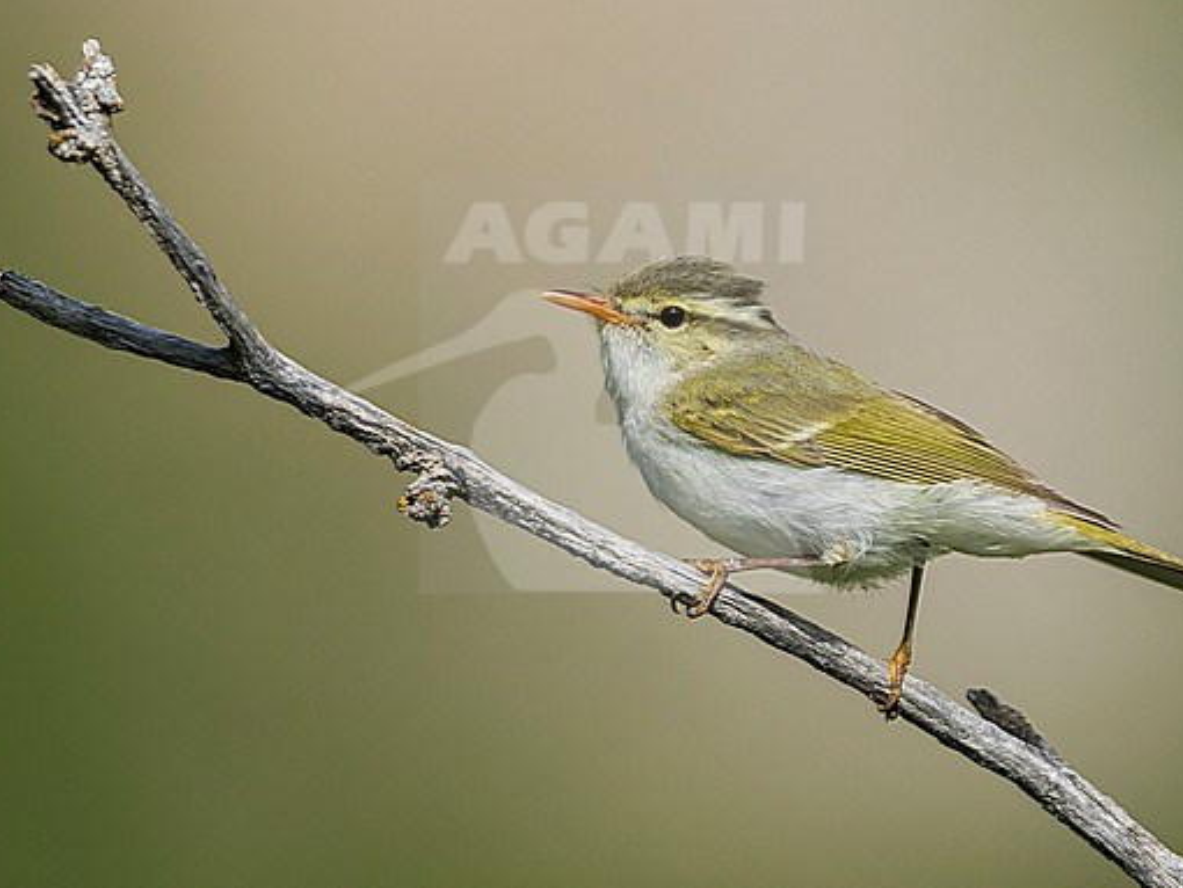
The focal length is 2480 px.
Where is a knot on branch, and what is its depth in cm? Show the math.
Position in the image: (77, 105)
Edge pixels: (70, 161), (91, 38)
Size in the image = √((91 - 70)² + (161 - 38)²) = 125 px
Actual size ≈ 1.5 cm
Depth = focal length × actual size / size in the image = 2480 × 1.5 / 125 = 29.8 cm
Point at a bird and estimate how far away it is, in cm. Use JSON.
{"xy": [819, 450], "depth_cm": 36.6}
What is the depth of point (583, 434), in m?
0.463
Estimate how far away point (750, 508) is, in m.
0.362
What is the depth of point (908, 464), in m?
0.362
